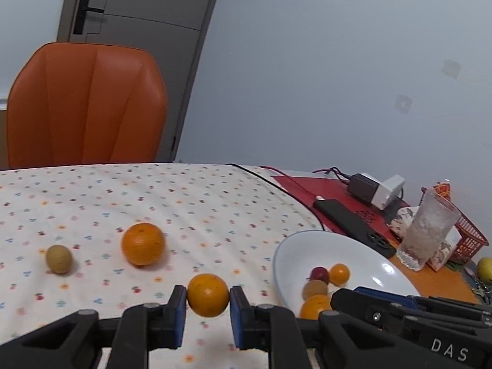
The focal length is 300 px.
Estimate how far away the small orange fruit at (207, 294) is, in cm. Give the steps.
Real span: about 2.3 cm
Edge pixels: (207, 273), (207, 317)
Span in pixels = 317 - 273 = 44 px
Depth = focal length * real span / span in pixels = 300 * 2.3 / 44 = 15.7 cm
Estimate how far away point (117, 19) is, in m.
1.349
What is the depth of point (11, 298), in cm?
21.1
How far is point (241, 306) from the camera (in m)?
0.122
